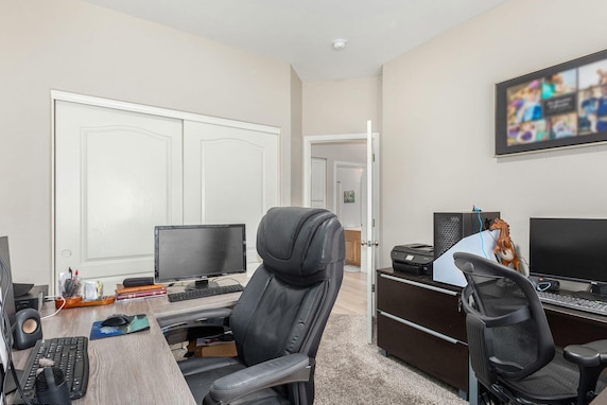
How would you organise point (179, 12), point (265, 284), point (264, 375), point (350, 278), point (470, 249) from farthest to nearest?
point (350, 278), point (179, 12), point (470, 249), point (265, 284), point (264, 375)

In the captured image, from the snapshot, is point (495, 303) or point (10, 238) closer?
point (495, 303)

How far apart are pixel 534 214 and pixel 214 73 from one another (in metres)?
2.86

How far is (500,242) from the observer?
204 cm

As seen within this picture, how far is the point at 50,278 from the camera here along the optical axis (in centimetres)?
229

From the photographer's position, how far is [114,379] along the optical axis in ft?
3.27

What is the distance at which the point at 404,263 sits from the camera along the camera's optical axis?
2514 mm

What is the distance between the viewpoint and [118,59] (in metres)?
2.51

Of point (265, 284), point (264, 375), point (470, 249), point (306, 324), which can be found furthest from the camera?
point (470, 249)

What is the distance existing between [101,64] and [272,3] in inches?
53.7

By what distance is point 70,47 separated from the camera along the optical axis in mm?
2332

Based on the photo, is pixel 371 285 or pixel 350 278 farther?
pixel 350 278

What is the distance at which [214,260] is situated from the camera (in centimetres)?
222

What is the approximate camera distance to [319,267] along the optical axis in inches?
49.5

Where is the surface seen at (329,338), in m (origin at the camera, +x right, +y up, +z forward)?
(0.26, -1.31, 3.01)

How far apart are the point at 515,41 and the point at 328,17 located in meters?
1.41

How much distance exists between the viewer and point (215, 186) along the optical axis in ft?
9.77

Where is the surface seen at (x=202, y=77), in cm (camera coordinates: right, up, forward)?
(-91, 113, 290)

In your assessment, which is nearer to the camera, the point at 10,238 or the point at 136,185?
the point at 10,238

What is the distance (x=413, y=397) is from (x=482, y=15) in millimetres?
2880

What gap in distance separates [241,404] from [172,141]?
2.24 metres

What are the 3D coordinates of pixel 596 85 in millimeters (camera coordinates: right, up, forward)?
(1743, 695, 1798)

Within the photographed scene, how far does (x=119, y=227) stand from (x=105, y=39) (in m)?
1.44
